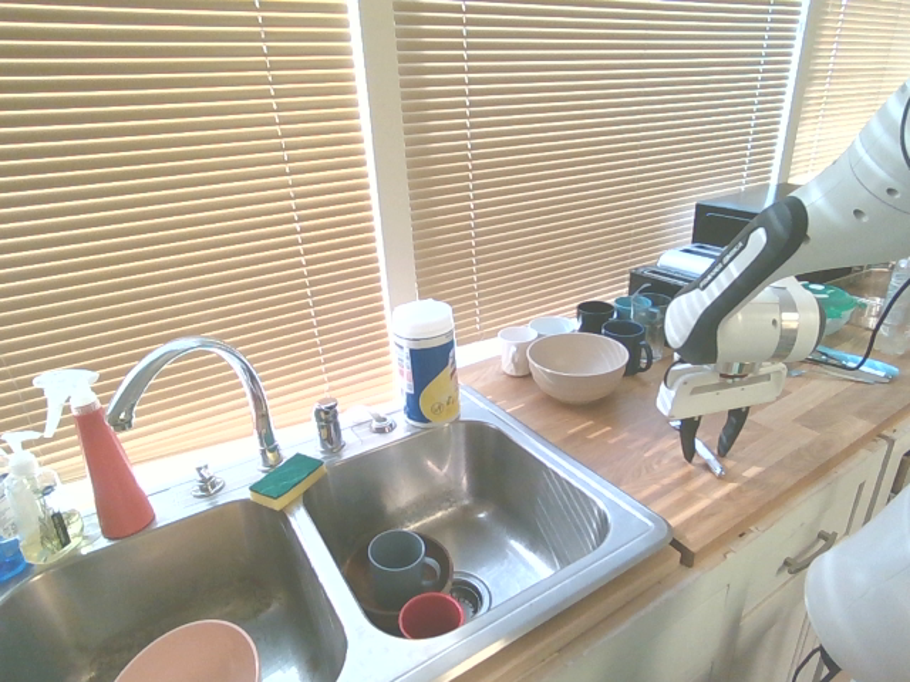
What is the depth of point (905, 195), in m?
0.44
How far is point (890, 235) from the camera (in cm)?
47.5
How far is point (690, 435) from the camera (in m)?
0.85
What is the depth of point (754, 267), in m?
0.56
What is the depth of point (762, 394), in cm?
84.7
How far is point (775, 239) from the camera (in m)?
0.53
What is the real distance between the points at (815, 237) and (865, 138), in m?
0.09
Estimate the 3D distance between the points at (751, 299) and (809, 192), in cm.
11.9
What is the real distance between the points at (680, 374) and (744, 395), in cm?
12.4
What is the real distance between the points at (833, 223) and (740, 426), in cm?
45.8
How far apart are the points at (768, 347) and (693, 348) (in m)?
0.09
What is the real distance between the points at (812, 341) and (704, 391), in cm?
18.1
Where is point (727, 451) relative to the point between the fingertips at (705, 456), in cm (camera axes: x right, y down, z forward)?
3.3, -0.9, -0.2
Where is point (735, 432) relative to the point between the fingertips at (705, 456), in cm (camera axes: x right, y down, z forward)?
3.7, -4.2, -2.1
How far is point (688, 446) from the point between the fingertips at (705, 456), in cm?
6.0
